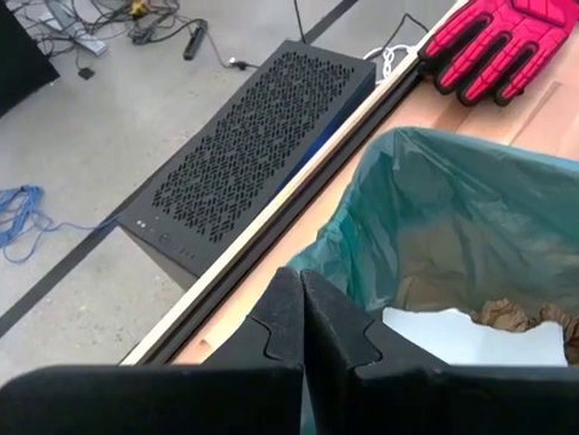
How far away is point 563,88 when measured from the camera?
50.2 centimetres

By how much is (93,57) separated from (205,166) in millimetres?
1749

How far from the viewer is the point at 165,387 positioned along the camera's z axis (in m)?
0.034

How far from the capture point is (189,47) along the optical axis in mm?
1956

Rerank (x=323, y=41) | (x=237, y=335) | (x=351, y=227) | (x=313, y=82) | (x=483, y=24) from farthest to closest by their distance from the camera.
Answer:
(x=323, y=41), (x=313, y=82), (x=483, y=24), (x=351, y=227), (x=237, y=335)

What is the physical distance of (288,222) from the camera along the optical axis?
451 mm

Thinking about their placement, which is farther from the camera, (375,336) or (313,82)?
(313,82)

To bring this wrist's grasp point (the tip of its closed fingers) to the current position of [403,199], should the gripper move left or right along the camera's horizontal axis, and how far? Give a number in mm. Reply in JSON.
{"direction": "right", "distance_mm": 57}

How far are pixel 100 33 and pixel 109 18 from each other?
0.115 meters

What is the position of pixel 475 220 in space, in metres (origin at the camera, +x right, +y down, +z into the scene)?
(0.100, 0.002, 0.214)

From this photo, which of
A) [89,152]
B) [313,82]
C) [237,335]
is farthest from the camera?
[89,152]

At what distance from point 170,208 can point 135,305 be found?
0.668m

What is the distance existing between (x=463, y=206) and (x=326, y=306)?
0.523 ft

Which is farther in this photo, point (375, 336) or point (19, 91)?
point (19, 91)

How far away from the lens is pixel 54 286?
1339mm

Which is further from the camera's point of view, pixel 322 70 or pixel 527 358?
pixel 322 70

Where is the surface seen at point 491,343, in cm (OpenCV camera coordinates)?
(11.8, 7.4, 23.2)

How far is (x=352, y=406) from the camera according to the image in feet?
0.201

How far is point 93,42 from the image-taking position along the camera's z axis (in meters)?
2.077

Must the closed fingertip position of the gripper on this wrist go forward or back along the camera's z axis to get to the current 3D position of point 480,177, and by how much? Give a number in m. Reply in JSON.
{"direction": "forward", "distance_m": 0.090}

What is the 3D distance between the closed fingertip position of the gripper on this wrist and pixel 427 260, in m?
0.150

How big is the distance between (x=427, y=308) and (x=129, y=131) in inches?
68.09

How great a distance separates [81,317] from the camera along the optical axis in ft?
4.144

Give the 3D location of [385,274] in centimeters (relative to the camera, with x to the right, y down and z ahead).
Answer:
(5.7, 3.4, 23.5)

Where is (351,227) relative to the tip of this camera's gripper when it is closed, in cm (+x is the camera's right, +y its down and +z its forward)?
(2.6, -1.5, 8.3)

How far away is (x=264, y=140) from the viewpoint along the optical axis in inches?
31.06

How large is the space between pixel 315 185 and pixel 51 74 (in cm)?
211.9
